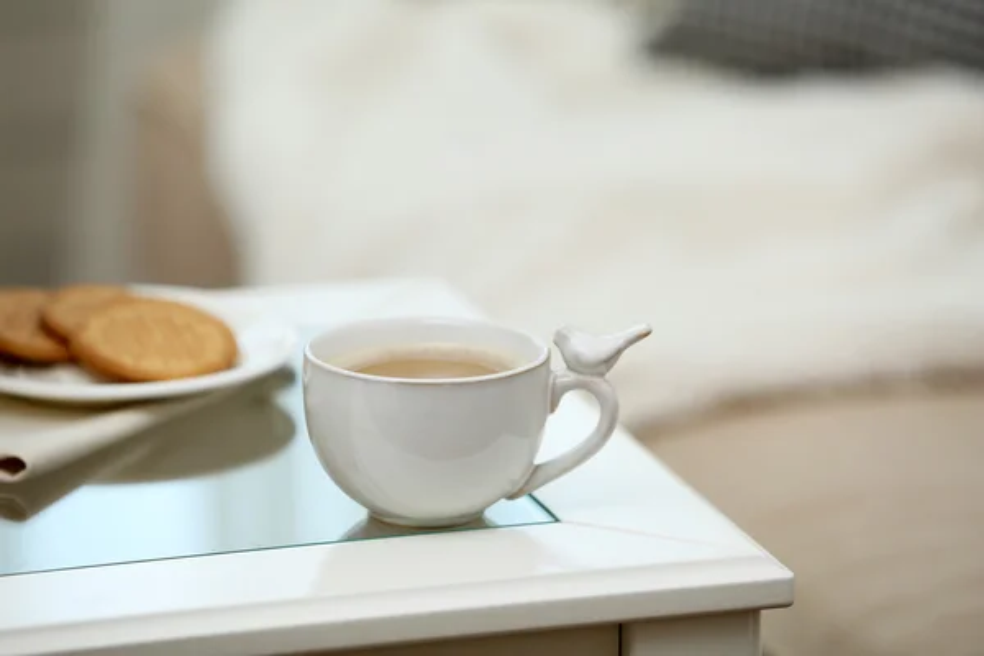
**Question:** What distance separates the point at (176, 374) from the camera?
**Answer:** Approximately 90 cm

**Question:** in the picture how much farther away the round cookie located at (154, 341) is than the white ceramic cup located at (448, 417)
**Answer:** Approximately 17 cm

**Question:** How far is the round cookie located at (154, 341) from the cup rim located at (425, 381)?
**Answer:** Approximately 21 cm

**Question:** Is it the point at (238, 427) or the bird figurine on handle that's farther from the camera?
**Answer:** The point at (238, 427)

**Question:** How much distance separates the camera from the point at (579, 561)?
**Answer:** Approximately 76 cm

**Question:** From this vantage point, how far off is the cup rim?
**Answer:** Approximately 75 cm

**Question:** Report the depth value at the point at (223, 522).
**Answer:** Approximately 80 cm

**Question:** Distance of the bird figurine on handle located at (596, 348) relative to the white ceramic cup located at (448, 417)?
**Answer:** Approximately 7 cm

